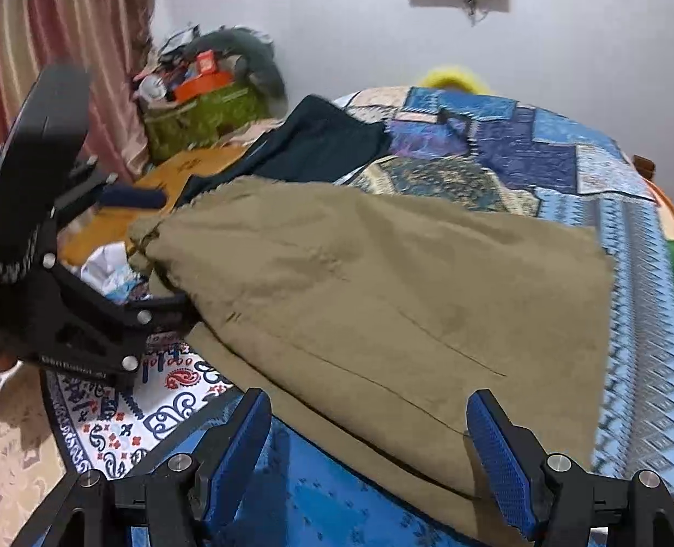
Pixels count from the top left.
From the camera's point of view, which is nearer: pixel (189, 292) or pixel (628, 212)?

Pixel (189, 292).

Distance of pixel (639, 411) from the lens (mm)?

136 mm.

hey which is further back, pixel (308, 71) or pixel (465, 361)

Pixel (308, 71).

